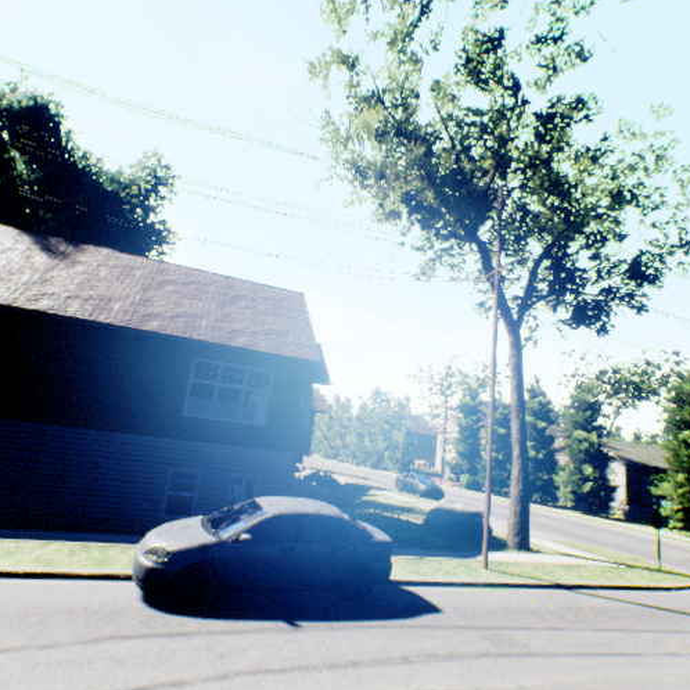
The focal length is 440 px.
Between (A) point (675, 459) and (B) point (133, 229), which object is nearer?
(A) point (675, 459)

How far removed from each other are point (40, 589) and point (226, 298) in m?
13.5

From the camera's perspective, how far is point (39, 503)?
13.7 meters

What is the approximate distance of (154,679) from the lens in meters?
5.24

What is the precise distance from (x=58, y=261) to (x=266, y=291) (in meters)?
8.54

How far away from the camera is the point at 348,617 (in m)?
7.86

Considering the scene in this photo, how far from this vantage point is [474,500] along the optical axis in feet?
118

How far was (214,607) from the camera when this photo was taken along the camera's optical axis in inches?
300

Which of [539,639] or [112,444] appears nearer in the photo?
[539,639]

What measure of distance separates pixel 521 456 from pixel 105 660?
1510 centimetres

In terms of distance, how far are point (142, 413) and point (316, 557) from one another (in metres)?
9.20

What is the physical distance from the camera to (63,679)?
16.5 feet

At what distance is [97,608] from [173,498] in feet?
65.5

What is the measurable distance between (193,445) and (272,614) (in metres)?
8.78

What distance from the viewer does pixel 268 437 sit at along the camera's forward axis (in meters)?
16.2

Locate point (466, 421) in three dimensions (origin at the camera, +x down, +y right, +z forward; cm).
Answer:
(893, 1406, 5103)

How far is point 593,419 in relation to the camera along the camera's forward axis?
3606cm

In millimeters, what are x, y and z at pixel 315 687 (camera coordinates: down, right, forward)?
(4183, -357, 5446)

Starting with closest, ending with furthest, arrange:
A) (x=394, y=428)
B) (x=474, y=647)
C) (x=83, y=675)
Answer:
1. (x=83, y=675)
2. (x=474, y=647)
3. (x=394, y=428)

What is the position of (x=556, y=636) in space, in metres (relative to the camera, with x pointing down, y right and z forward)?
(5.32, 3.85, 8.04)

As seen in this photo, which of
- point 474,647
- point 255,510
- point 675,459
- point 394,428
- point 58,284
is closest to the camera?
point 474,647

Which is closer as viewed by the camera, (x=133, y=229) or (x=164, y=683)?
(x=164, y=683)

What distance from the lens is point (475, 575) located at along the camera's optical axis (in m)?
11.4
